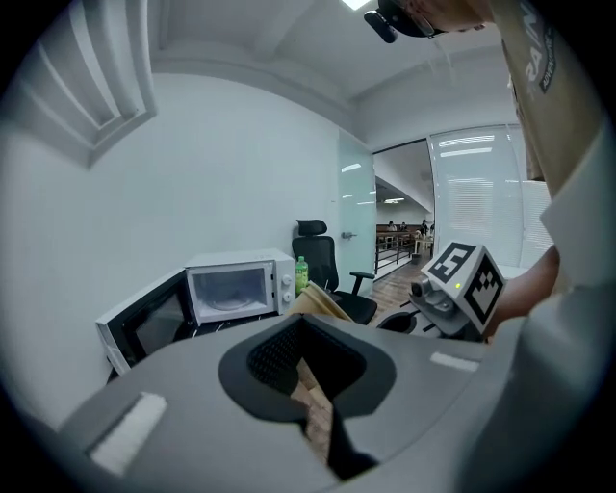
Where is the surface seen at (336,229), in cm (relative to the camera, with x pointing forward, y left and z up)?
(171.0, -37.0, 18.4)

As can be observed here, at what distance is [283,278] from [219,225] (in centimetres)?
76.6

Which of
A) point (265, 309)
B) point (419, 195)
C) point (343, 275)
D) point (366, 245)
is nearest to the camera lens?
point (265, 309)

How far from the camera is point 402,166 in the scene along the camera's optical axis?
9.935 feet

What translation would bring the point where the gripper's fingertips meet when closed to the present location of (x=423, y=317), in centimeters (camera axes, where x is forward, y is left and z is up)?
(1.8, -12.7, -2.9)

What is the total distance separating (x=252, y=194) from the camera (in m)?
1.131

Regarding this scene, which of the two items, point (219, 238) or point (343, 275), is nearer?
point (219, 238)

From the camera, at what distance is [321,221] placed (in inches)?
56.55

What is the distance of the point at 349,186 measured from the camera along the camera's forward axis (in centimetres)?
176.5

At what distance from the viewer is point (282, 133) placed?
3.969 feet

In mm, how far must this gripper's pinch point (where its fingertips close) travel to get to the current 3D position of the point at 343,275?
1758

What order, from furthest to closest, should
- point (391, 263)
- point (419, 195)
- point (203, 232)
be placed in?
point (419, 195) > point (391, 263) > point (203, 232)

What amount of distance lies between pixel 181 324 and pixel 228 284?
1.216ft

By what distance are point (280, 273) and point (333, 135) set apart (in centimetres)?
190.1

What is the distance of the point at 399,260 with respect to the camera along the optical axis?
384.7 cm

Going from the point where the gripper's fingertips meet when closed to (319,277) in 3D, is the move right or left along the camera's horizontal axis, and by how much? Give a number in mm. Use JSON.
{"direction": "right", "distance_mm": 116}

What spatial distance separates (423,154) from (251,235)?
3.770 meters

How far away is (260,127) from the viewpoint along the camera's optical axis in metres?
1.079

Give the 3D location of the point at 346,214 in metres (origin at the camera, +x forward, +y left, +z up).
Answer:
(1.750, -0.505, 0.383)

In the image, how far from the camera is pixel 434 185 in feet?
4.592

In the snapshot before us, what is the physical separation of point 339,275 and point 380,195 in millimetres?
3549

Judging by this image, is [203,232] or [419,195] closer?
[203,232]

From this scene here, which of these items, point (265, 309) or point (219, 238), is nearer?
point (265, 309)

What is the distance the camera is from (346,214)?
176.1 centimetres

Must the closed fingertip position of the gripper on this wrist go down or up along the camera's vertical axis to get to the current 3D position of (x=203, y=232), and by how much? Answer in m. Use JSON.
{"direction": "up", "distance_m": 0.145}

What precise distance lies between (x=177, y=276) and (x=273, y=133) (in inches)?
55.43

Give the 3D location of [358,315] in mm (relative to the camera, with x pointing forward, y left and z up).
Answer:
(997, -400, -531)
